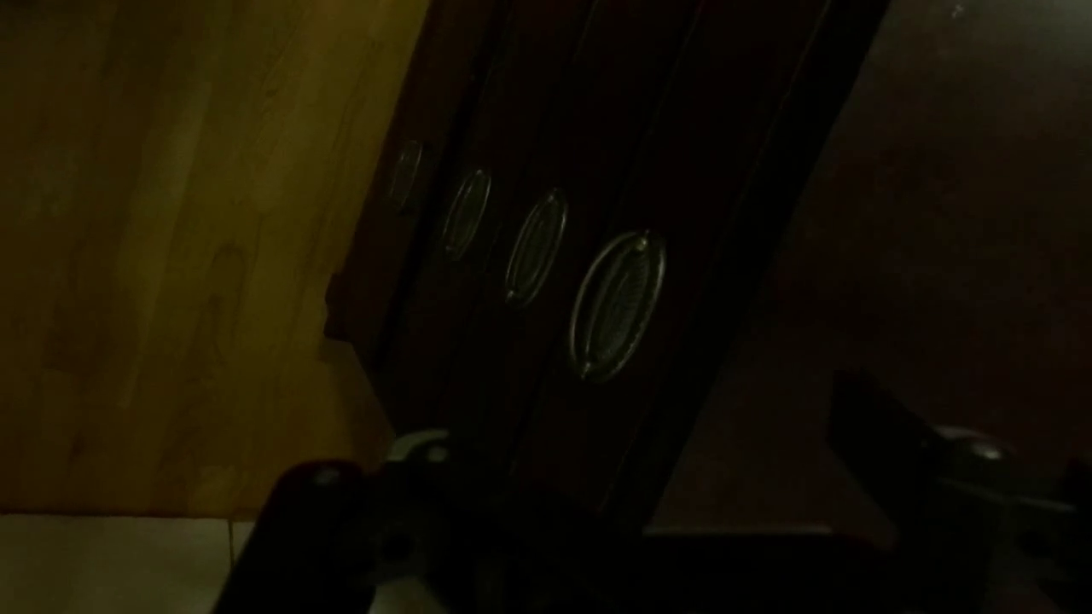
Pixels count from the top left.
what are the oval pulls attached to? the fronts of the dark drawers
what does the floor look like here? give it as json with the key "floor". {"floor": "yellowish-brown wood, with pale tile at the bottom left"}
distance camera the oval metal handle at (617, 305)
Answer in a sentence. I'd estimate 396 millimetres.
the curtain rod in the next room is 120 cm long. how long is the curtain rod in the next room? the curtain rod is 120 cm long.
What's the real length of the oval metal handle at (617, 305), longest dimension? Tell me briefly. Approximately 105 millimetres.
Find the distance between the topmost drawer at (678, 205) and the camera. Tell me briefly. 372 millimetres from the camera.
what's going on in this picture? it's a dim, tilted view of a dark chest of drawers with four oval metal handles, with a dark gripper at the bottom edge.
